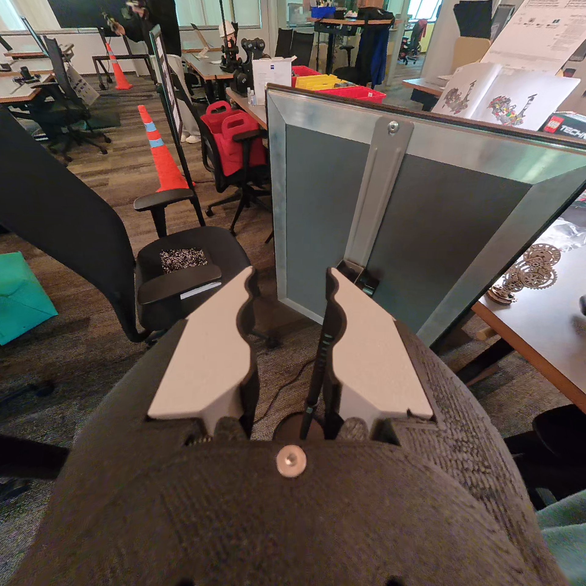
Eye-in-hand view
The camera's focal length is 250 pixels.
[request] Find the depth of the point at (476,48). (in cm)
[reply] around 201 cm
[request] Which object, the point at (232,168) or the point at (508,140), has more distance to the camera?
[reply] the point at (232,168)
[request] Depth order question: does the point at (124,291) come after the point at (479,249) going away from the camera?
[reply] yes
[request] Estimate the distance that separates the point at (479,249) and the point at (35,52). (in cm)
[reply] around 643 cm
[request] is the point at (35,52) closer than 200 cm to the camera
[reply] no
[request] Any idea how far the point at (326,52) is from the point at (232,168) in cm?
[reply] around 431 cm
